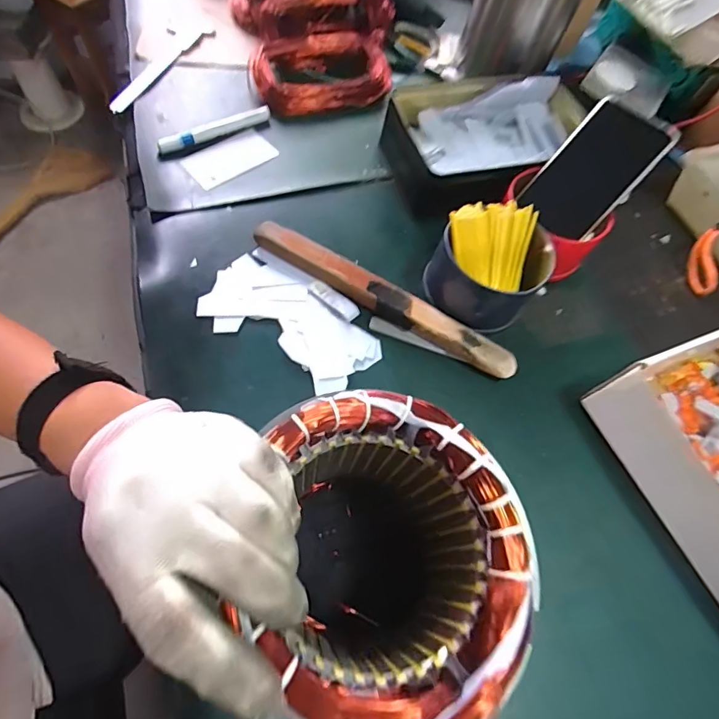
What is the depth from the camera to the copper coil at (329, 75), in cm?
62.0
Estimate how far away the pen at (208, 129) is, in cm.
56.7
